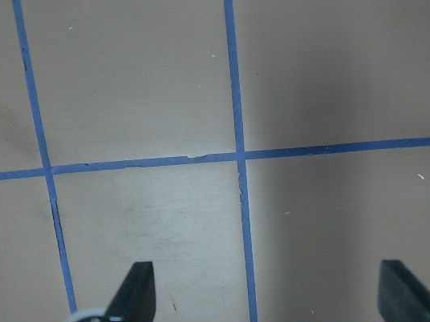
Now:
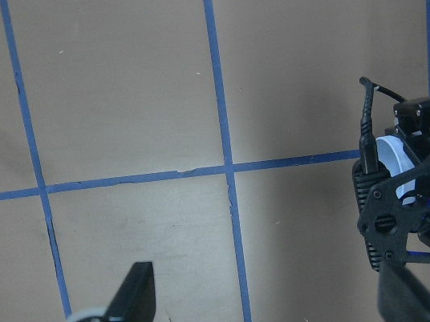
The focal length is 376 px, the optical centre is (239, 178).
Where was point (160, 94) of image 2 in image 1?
[173, 76]
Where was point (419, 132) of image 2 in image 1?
moved
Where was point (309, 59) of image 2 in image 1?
[328, 46]
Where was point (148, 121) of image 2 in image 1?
[159, 103]
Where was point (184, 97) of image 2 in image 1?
[197, 80]
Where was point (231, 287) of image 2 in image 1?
[237, 275]
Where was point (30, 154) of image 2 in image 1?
[35, 134]
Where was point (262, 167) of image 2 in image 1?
[275, 155]
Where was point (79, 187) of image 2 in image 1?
[85, 169]
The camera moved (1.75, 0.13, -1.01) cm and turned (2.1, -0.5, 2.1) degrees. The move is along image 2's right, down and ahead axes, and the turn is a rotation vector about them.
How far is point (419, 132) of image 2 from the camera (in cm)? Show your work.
Same point in image 1: it moved, so can't triangulate
Depth ≈ 29.8 cm
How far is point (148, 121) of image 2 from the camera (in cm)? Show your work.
Same point in image 1: (159, 103)
Lens distortion: small
Without the rotation = (159, 103) rotated by (-2.1, 0.5, -2.1) degrees = (161, 120)
Shift in x = 161 - 148 = 13 px
Pixels from centre = 161 - 239 = -78 px
Depth = (focal length × move right - pixels from centre × move ahead) / shift = (376 × 1.75 - (-78) × (-1.01)) / 13 = (658 - 78.78) / 13 = 579.22 / 13 = 44.6 cm
